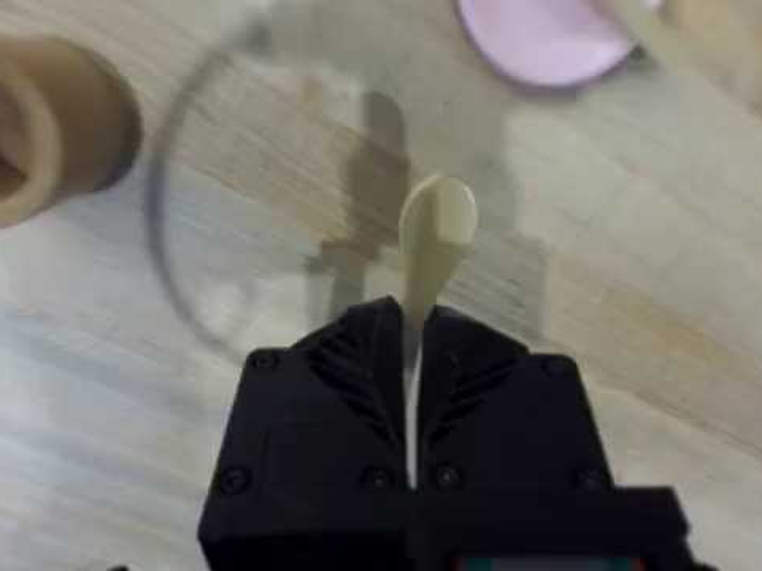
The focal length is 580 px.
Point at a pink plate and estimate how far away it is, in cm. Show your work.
Position in the image: (554, 42)
Edges: (475, 43), (634, 43)
Size in pixels = 634 - 475 = 159 px
Physical size ≈ 6.2 cm
Depth = focal length · physical size / size in pixels = 580 · 6.2 / 159 = 22.6 cm
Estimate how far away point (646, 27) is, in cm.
21.9
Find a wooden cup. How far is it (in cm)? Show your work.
Position in the image: (51, 145)
Edges: (15, 38), (15, 222)
Size in pixels = 222 - 38 = 184 px
Physical size ≈ 5.8 cm
Depth = focal length · physical size / size in pixels = 580 · 5.8 / 184 = 18.3 cm
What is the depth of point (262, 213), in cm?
24.9
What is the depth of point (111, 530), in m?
0.30
